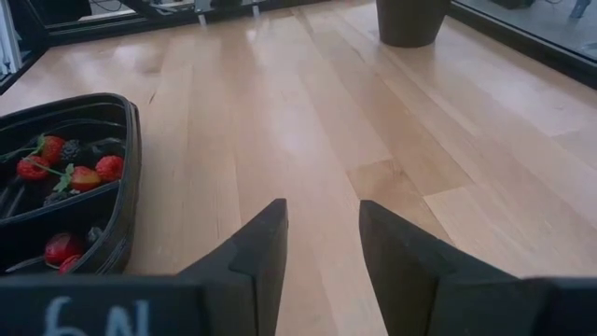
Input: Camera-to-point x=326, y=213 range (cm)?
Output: 23
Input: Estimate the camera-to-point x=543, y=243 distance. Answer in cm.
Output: 20
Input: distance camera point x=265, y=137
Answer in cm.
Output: 31
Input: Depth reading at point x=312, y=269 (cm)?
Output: 20
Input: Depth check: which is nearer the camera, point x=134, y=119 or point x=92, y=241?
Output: point x=92, y=241
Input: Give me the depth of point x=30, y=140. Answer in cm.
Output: 29
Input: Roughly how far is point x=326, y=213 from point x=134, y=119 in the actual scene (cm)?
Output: 19
